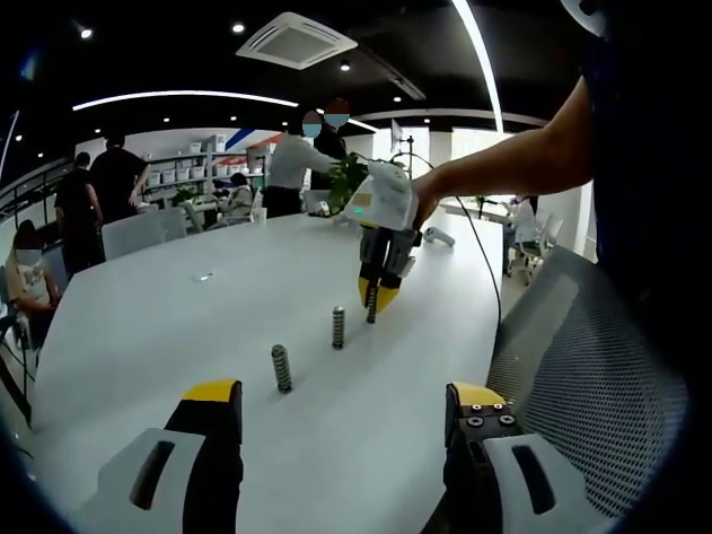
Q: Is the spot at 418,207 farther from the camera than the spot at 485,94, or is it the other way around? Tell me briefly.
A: The farther one is the spot at 485,94.
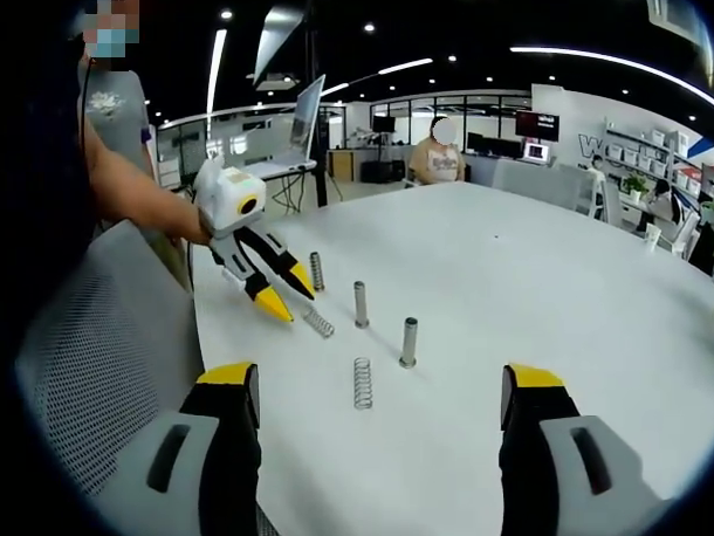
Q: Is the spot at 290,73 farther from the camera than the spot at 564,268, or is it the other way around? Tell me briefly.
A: The farther one is the spot at 290,73.
